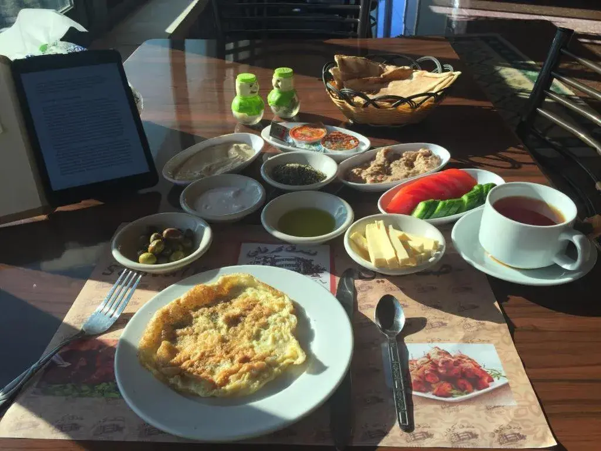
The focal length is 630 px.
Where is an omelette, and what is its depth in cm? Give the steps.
Location: (222, 338)
Opposite edges: (138, 354), (296, 323)
Apparent span = √((296 − 138)² + (354 − 323)²) = 161 px
Actual span ≈ 15.4 cm
Distance from the camera = focal length × actual span ÷ apparent span = 630 × 15.4 ÷ 161 = 60.3 cm
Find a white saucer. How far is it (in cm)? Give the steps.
Location: (503, 271)
Opposite edges: (451, 237), (576, 279)
Apparent span = √((576 − 451)² + (279 − 237)²) = 132 px
Actual span ≈ 14.3 cm
Distance from the camera = focal length × actual span ÷ apparent span = 630 × 14.3 ÷ 132 = 68.2 cm
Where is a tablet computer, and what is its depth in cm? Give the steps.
Location: (83, 125)
Opposite edges: (49, 54), (116, 194)
Apparent span = √((116 − 49)² + (194 − 54)²) = 155 px
Actual span ≈ 19.3 cm
Distance from the camera = focal length × actual span ÷ apparent span = 630 × 19.3 ÷ 155 = 78.4 cm
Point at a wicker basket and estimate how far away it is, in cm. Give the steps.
Location: (385, 103)
Opposite edges: (332, 101), (445, 91)
Apparent span = √((445 − 332)² + (101 − 91)²) = 113 px
Actual span ≈ 17.4 cm
Distance from the camera = focal length × actual span ÷ apparent span = 630 × 17.4 ÷ 113 = 97.0 cm
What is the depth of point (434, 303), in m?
0.662
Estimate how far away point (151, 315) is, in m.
0.622
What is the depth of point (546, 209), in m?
0.696
